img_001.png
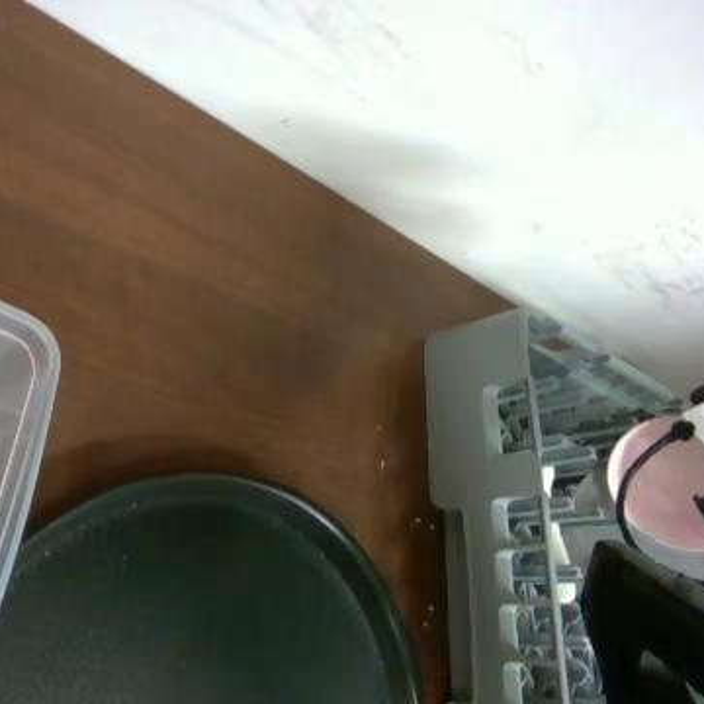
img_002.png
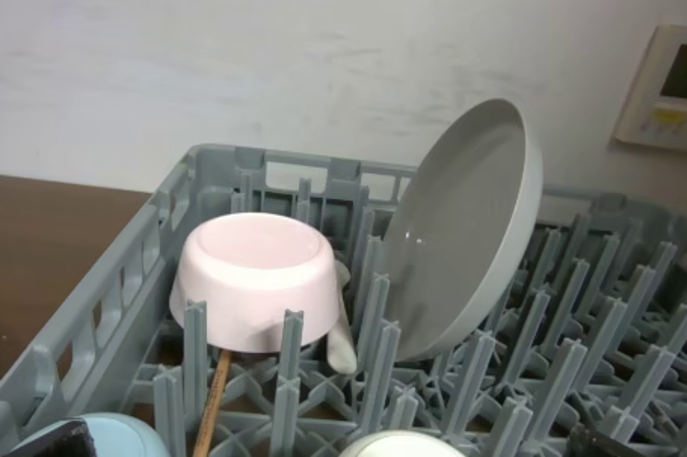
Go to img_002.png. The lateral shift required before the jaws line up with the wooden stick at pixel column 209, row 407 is 71 millimetres to the left.
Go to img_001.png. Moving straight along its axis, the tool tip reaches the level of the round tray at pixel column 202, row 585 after 215 millimetres.
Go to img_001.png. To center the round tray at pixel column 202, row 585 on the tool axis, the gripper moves 48 millimetres to the left and 226 millimetres down.
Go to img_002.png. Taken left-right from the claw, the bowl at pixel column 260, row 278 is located 43 millimetres to the left.
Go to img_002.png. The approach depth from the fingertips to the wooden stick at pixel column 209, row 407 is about 157 millimetres.
